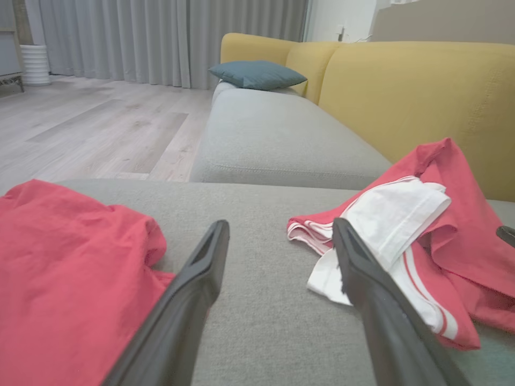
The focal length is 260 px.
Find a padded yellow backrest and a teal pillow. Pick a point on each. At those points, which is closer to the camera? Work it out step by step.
Padded yellow backrest: pixel (413, 93), depth: about 75.5 cm
Teal pillow: pixel (263, 75), depth: about 157.0 cm
Compare the depths: 75.5 < 157.0
Closer to the camera: padded yellow backrest
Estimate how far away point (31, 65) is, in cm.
234.8
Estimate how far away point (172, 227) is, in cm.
30.8
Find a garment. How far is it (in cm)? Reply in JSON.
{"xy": [56, 287], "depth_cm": 19.4}
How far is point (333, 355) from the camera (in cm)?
20.2
